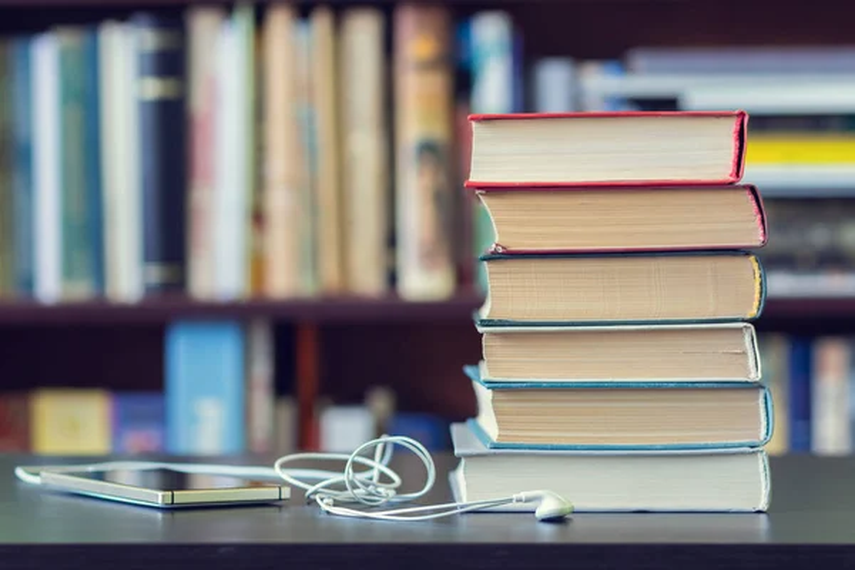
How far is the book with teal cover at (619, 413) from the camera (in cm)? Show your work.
Endpoints: (476, 407), (773, 425)
Real span ~ 20.7 cm
Apparent span = sqrt((773 - 476)**2 + (425 - 407)**2) = 298 px
Focal length ~ 2500 px
Depth = focal length * real span / apparent span = 2500 * 20.7 / 298 = 173.7 cm
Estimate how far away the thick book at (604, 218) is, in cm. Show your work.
Endpoints: (490, 222), (765, 216)
Real span ~ 19.4 cm
Apparent span = sqrt((765 - 490)**2 + (222 - 216)**2) = 275 px
Depth = focal length * real span / apparent span = 2500 * 19.4 / 275 = 176.4 cm
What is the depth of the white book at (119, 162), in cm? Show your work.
Endpoints: (116, 22), (125, 301)
Real span ~ 39.3 cm
Apparent span = sqrt((125 - 116)**2 + (301 - 22)**2) = 279 px
Depth = focal length * real span / apparent span = 2500 * 39.3 / 279 = 352.2 cm
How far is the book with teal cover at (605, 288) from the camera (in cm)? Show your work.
Endpoints: (487, 292), (766, 286)
Real span ~ 19.5 cm
Apparent span = sqrt((766 - 487)**2 + (292 - 286)**2) = 279 px
Depth = focal length * real span / apparent span = 2500 * 19.5 / 279 = 174.7 cm
